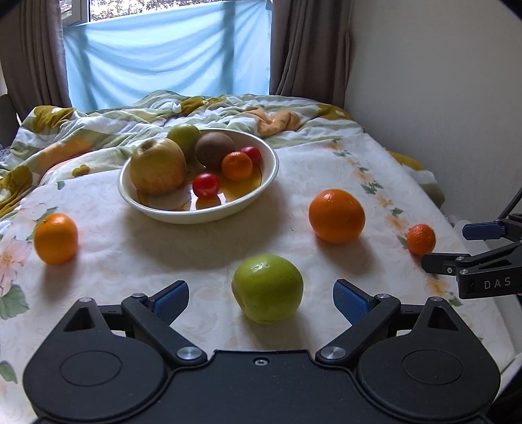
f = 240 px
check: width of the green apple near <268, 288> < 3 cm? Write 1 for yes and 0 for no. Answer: 0
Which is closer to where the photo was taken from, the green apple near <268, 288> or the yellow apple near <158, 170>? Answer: The green apple.
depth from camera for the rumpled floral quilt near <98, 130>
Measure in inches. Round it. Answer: About 28 in.
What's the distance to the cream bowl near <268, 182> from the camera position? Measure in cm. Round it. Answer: About 25 cm.
